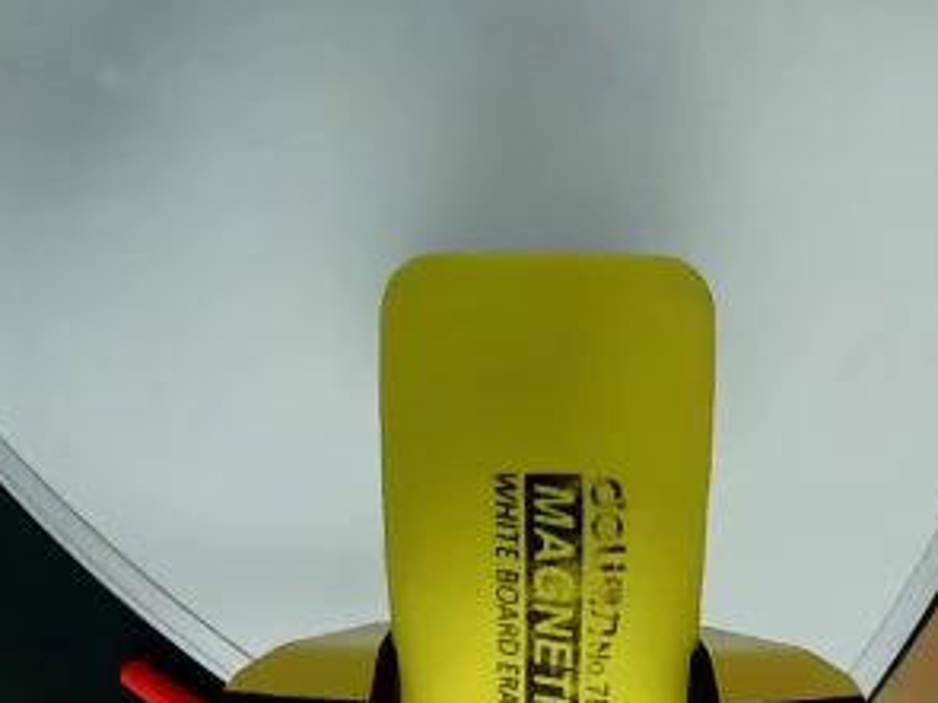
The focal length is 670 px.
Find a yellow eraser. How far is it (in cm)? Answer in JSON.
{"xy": [545, 558], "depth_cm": 8.8}
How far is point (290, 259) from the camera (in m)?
0.23
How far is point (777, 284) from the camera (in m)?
0.24
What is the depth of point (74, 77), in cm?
23.0
